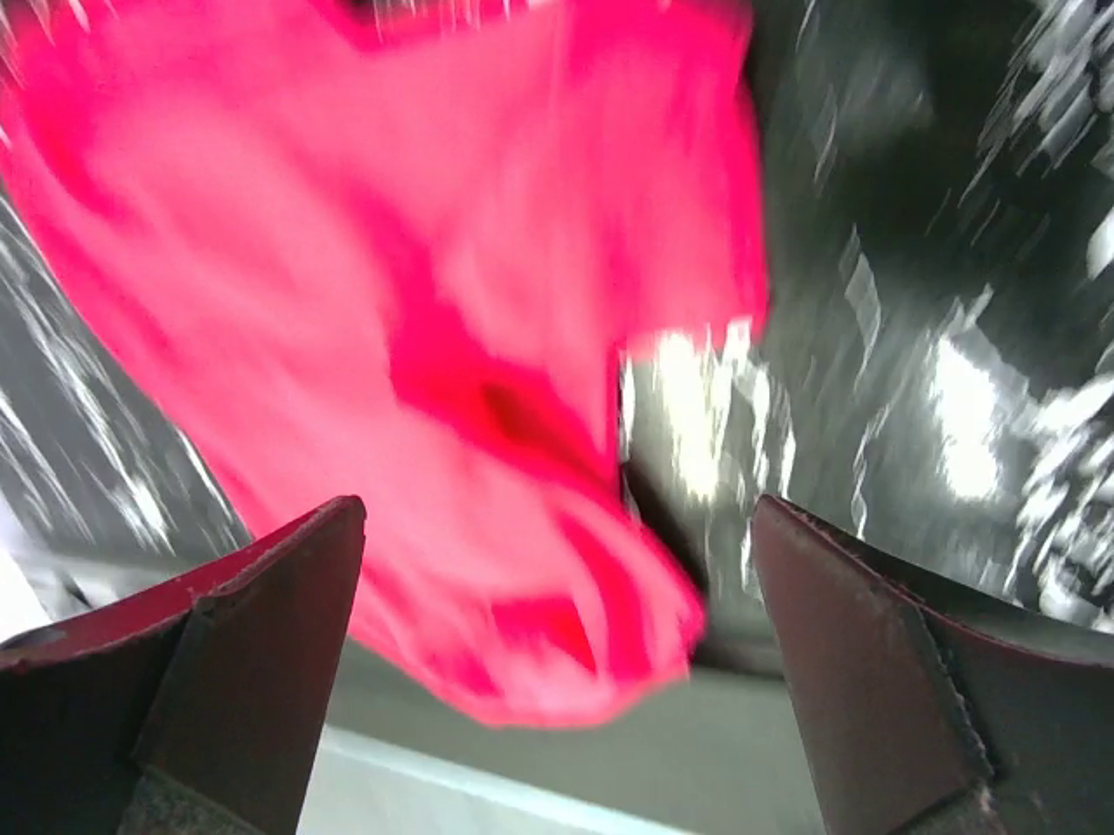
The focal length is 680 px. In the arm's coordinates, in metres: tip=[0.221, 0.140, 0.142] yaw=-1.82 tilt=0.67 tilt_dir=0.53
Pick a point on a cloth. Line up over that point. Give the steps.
Cloth: at (376, 261)
Spot straight below the gripper: (730, 351)
Error right in the picture ≈ -0.159 m
Error up in the picture ≈ 0.024 m
Picture right, in the arm's axes = (cos(yaw), sin(yaw)) = (cos(-1.82), sin(-1.82)) = (-0.247, -0.969)
Picture up, in the arm's axes = (-sin(yaw), cos(yaw)) = (0.969, -0.247)
Move = error right × picture right + error up × picture up = -0.159 × (-0.247, -0.969) + 0.024 × (0.969, -0.247) = (0.063, 0.148) m
New position = tip + move = (0.221, 0.140) + (0.063, 0.148) = (0.284, 0.288) m
Distance to move = √(0.063² + 0.148²) = 0.161 m
Lined up to begin with (within 0.02 m)? 0.161 ≥ 0.02, so no
